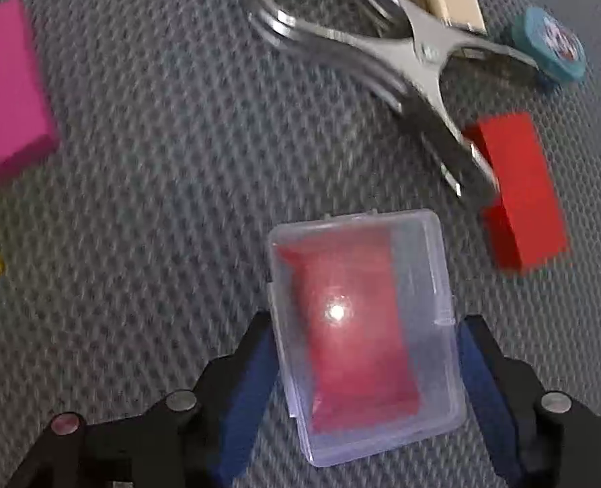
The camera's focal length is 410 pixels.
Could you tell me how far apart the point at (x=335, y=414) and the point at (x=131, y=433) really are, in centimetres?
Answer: 5.4
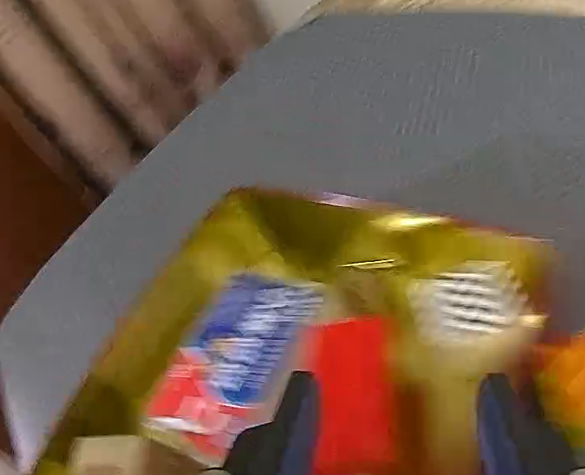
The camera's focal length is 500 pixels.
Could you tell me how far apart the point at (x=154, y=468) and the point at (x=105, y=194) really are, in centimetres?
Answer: 67.9
